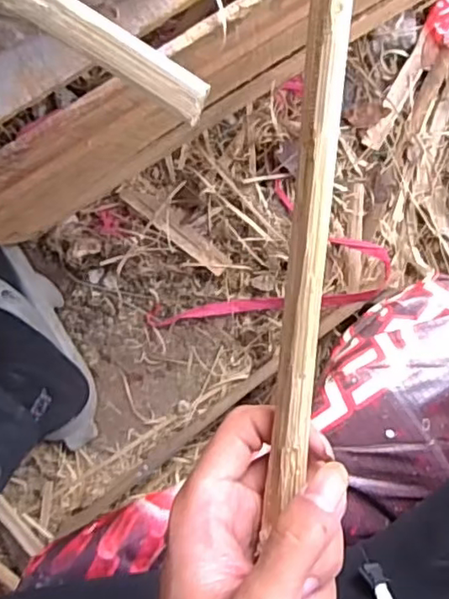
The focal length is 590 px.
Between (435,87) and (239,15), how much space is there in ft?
1.304

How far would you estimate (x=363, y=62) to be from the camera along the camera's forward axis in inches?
25.60

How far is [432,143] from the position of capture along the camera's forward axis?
661mm

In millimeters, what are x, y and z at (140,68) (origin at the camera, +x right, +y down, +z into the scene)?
(-29, -87, 225)

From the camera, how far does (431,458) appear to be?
1.484ft

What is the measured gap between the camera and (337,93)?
21.4 cm

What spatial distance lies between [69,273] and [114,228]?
0.277ft

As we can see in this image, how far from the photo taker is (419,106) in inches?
25.70

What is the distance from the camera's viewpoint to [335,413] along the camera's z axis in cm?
45.7

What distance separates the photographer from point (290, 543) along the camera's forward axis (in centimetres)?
20.9

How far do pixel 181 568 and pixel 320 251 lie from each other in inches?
5.06

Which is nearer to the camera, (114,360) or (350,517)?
(350,517)

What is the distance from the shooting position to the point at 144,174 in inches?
27.17

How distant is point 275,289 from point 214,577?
1.576 feet

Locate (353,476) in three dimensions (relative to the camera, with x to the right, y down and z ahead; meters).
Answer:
(0.104, 0.137, 0.457)

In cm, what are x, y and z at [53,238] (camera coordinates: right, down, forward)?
(-18.5, -7.0, 69.7)

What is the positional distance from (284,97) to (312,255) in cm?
49.1

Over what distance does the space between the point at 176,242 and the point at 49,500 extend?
0.328m

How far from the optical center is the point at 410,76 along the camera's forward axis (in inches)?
25.62
